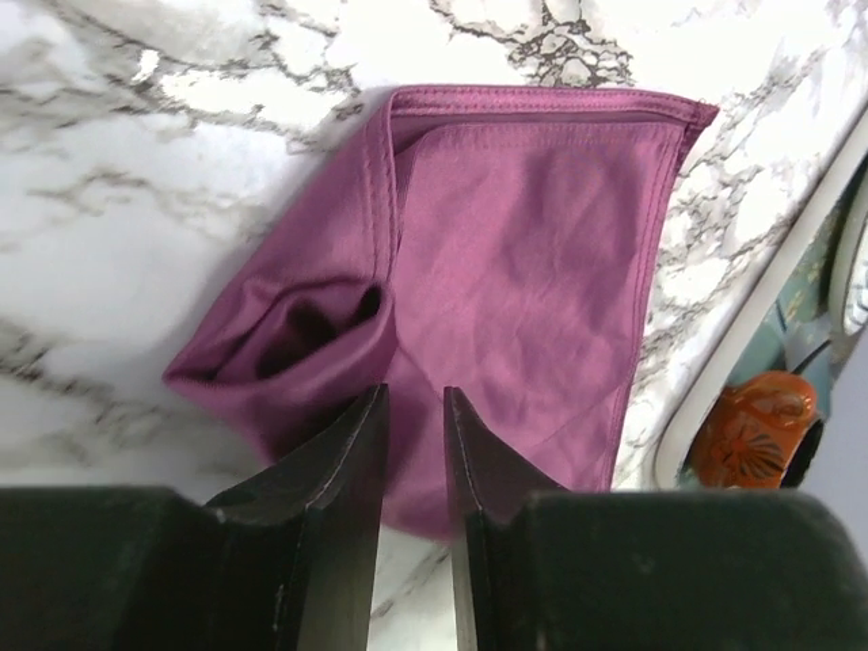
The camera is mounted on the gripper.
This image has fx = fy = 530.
Q: Is the gripper currently to the right of the cloth at column 468, row 250, so that it must move left? True or false?
A: False.
Q: If I'm looking through this camera, how far away is the cloth at column 468, row 250?
A: About 17.2cm.
